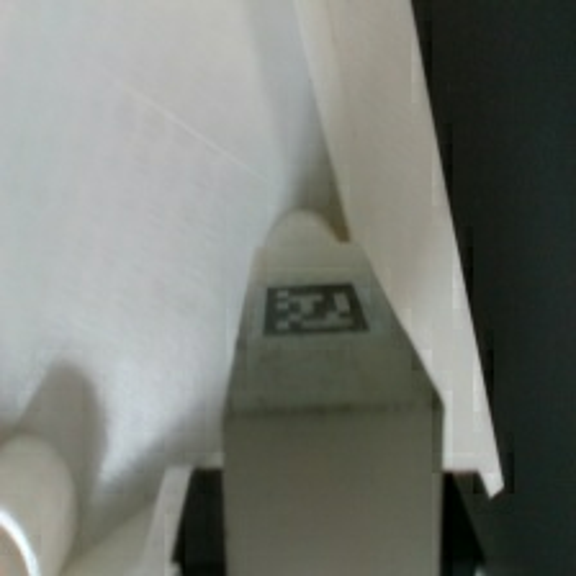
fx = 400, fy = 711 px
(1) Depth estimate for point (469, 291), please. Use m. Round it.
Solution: 0.14 m
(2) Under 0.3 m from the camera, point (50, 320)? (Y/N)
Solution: Y
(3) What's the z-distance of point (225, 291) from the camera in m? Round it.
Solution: 0.14 m
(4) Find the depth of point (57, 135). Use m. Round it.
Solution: 0.13 m
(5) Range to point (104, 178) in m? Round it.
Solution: 0.14 m
